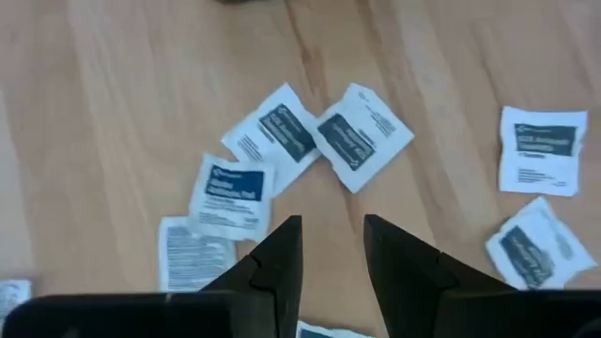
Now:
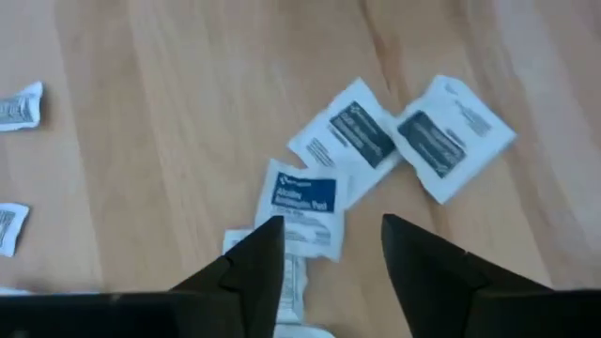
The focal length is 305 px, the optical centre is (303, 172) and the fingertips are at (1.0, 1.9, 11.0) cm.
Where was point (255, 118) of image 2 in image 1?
[192, 116]
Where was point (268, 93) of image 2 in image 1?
[204, 93]
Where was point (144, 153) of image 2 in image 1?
[82, 149]
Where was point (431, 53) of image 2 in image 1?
[348, 65]
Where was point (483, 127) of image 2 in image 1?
[388, 128]
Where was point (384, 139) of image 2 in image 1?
[306, 137]
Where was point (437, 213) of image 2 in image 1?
[350, 201]
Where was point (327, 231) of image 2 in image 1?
[254, 217]
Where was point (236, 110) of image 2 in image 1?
[174, 108]
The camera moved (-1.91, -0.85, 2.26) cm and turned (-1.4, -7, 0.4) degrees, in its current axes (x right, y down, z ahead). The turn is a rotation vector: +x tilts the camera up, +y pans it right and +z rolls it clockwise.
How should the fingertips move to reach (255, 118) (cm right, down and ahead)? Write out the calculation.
In image 1: (192, 116)
Lens distortion: small
Corrected for the turn = (192, 116) rotated by (1.4, 7, -0.4) degrees = (232, 111)
Shift in x = 232 - 255 = -23 px
Pixels from centre = 232 - 303 = -71 px
Depth = (focal length · move right - pixels from centre · move ahead) / shift = (305 · (-1.91) - (-71) · 2.26) / (-23) = (-582.55 - (-160.46)) / (-23) = -422.09 / (-23) = 18.4 cm
Right of the camera = (x - centre x) · depth / focal length = (255 - 303) · 18.4 / 305 = -2.9 cm
Down from the camera = (y - centre y) · depth / focal length = (118 - 172) · 18.4 / 305 = -3.3 cm
Offset = (right, down, depth) - fingertips = (-2.9, -3.3, 18.4) - (1.0, 1.9, 11.0) = (-3.9, -5.2, 7.4) cm
Between the fingers? no
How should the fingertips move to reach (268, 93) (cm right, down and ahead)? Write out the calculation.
In image 1: (204, 93)
Lens distortion: small
Corrected for the turn = (204, 93) rotated by (1.4, 7, -0.4) degrees = (243, 88)
Shift in x = 243 - 268 = -25 px
Pixels from centre = 243 - 303 = -60 px
Depth = (focal length · move right - pixels from centre · move ahead) / shift = (305 · (-1.91) - (-60) · 2.26) / (-25) = (-582.55 - (-135.6)) / (-25) = -446.95 / (-25) = 17.9 cm
Right of the camera = (x - centre x) · depth / focal length = (268 - 303) · 17.9 / 305 = -2.1 cm
Down from the camera = (y - centre y) · depth / focal length = (93 - 172) · 17.9 / 305 = -4.6 cm
Offset = (right, down, depth) - fingertips = (-2.1, -4.6, 17.9) - (1.0, 1.9, 11.0) = (-3.1, -6.5, 6.9) cm
Between the fingers? no
